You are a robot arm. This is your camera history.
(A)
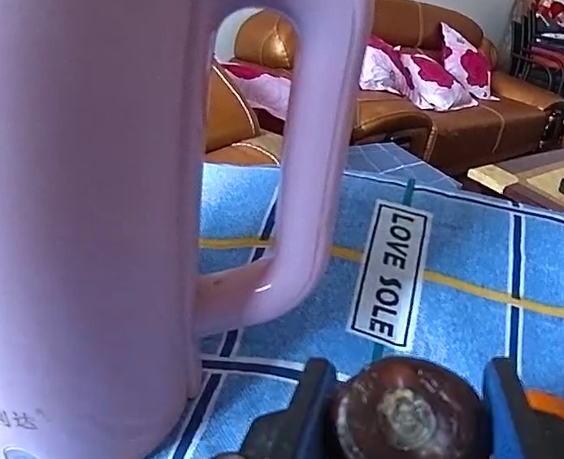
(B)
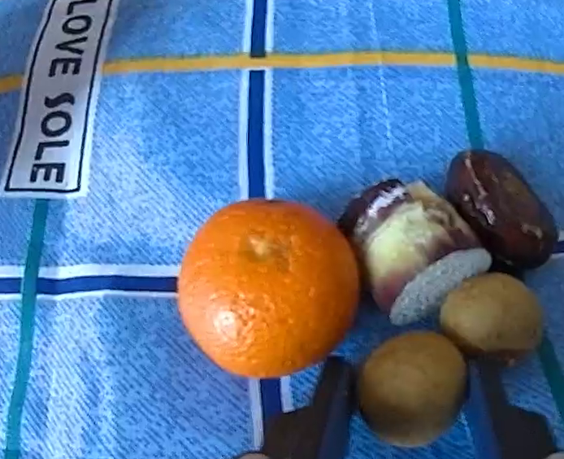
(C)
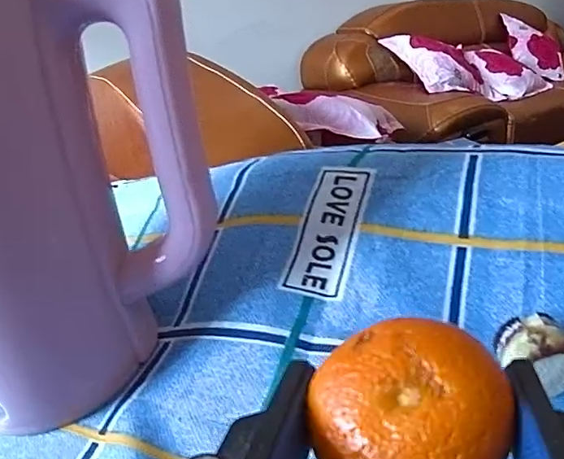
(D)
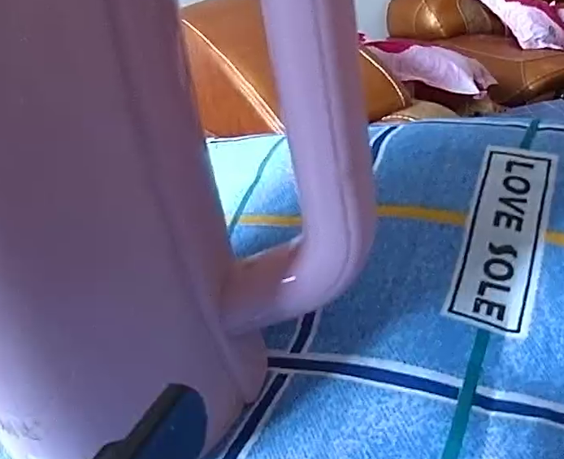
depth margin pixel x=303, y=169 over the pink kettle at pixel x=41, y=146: 2.4 cm
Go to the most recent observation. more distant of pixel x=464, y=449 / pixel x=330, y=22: Pixel x=464, y=449
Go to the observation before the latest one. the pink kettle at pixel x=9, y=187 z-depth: 19.1 cm
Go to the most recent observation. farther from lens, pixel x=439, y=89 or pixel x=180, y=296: Pixel x=439, y=89
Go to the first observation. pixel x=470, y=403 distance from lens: 9.7 cm
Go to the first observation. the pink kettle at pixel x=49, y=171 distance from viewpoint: 12.6 cm
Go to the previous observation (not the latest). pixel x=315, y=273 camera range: 27.6 cm
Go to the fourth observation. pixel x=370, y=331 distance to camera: 20.0 cm
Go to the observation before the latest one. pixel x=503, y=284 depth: 24.0 cm
